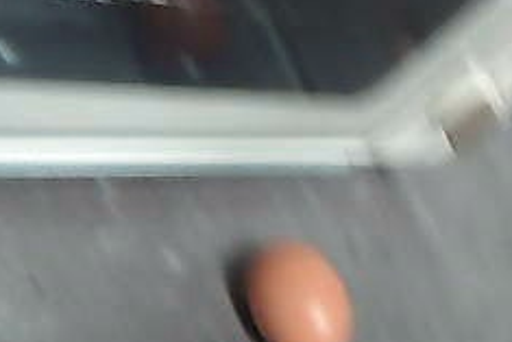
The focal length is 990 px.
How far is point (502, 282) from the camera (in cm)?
58.5
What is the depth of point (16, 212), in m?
0.41
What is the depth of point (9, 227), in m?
0.41
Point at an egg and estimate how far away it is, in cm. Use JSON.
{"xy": [297, 295], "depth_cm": 43.6}
